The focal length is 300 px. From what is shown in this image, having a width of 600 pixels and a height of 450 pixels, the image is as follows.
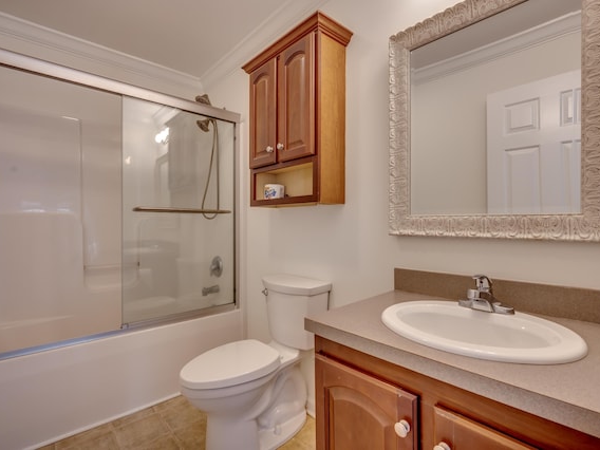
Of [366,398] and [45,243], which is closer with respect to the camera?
[366,398]

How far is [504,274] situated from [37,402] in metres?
2.26

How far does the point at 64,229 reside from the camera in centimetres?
232

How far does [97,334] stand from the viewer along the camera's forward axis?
1.77 meters

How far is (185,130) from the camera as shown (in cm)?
227

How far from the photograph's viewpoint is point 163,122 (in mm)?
2142

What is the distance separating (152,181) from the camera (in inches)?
87.8

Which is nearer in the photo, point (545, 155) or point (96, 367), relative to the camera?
point (545, 155)

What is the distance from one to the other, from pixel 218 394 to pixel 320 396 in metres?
0.53

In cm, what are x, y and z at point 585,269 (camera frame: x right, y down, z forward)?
(88, 14, 90)

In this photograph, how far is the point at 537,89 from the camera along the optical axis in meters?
0.98

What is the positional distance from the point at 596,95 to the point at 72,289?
3.13 metres

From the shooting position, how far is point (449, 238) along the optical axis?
119 cm

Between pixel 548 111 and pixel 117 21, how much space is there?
2.47m

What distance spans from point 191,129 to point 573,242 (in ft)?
7.52

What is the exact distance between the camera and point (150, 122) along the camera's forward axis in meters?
2.09

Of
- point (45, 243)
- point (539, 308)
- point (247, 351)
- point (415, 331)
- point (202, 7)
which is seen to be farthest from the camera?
point (45, 243)

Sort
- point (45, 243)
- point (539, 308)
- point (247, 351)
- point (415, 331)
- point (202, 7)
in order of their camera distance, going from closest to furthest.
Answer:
point (415, 331)
point (539, 308)
point (247, 351)
point (202, 7)
point (45, 243)

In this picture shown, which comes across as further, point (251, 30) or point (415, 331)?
point (251, 30)

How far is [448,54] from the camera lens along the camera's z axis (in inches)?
47.2

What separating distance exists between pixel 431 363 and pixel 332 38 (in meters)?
1.49

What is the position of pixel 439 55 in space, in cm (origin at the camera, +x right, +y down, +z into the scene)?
(58, -70, 122)

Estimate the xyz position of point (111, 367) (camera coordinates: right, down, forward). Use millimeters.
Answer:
(-1100, 831, 1801)
